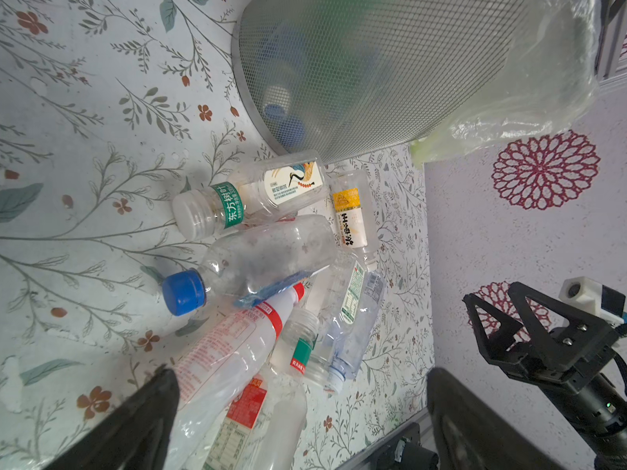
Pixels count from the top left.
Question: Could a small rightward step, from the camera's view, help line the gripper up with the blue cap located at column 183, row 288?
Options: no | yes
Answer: no

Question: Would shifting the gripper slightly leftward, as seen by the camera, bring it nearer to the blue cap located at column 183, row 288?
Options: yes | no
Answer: yes

